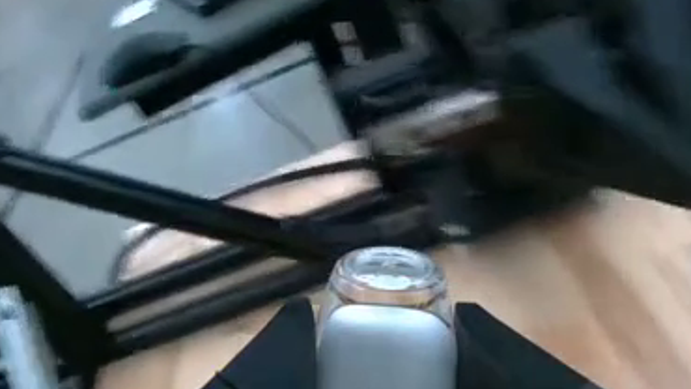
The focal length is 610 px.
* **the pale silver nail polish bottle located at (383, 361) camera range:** 9.2 centimetres.
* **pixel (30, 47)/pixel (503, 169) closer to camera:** Pixel (503, 169).
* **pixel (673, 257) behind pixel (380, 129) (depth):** 14.9 centimetres.
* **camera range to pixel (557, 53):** 19.8 centimetres.
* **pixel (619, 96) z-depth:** 18.6 centimetres.
